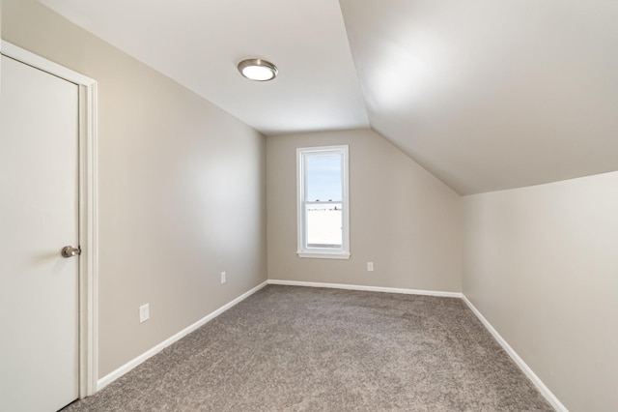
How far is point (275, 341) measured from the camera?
2479 millimetres

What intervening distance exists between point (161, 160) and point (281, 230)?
2243 mm

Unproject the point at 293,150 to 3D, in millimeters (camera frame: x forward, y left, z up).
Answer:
(4238, 234, 817)

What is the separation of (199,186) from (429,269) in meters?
2.98

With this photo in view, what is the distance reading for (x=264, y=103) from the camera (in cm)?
303

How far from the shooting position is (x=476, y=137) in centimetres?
178

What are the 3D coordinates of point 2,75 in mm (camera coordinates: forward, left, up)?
(1411, 1501, 636)

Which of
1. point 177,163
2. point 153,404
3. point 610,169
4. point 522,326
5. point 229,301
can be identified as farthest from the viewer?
point 229,301

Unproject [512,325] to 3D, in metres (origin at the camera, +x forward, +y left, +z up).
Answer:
(2.17, -1.53, -0.90)

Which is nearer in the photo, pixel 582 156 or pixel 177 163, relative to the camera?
pixel 582 156

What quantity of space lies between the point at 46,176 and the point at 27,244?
37 cm

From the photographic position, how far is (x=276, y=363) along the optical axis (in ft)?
7.04

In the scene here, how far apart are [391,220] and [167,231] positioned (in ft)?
8.98

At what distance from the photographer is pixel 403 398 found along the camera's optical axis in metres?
1.74

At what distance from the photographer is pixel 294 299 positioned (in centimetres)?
361

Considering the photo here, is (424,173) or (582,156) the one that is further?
(424,173)

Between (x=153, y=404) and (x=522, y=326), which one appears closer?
(x=153, y=404)

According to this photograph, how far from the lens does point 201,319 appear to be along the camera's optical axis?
9.29 feet

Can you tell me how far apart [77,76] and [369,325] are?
9.74 ft

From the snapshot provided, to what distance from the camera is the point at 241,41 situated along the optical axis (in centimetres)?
189

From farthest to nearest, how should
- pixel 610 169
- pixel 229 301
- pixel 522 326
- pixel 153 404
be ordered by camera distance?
pixel 229 301 → pixel 522 326 → pixel 153 404 → pixel 610 169

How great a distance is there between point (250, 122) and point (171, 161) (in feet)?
4.81

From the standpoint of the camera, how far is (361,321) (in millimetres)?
2908
